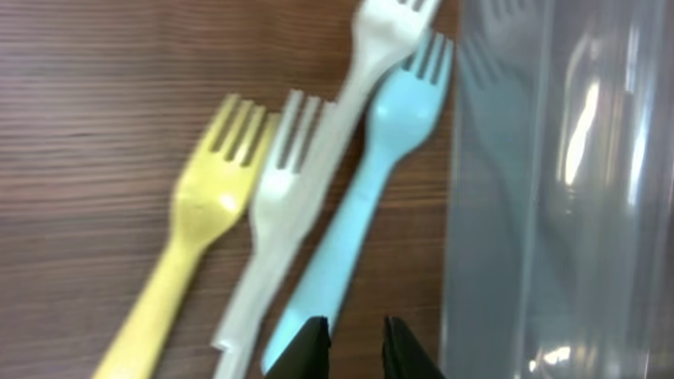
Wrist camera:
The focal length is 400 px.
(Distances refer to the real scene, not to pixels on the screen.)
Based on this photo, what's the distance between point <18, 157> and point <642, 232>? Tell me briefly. Straight-line distance, point <18, 157> to point <642, 232>: 0.268 metres.
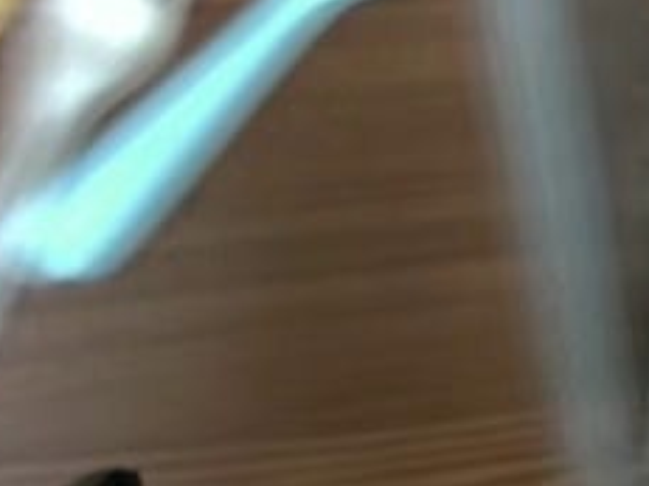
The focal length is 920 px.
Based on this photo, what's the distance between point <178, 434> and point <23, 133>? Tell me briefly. Straight-line distance, point <178, 434> to point <23, 133>: 0.090 metres.
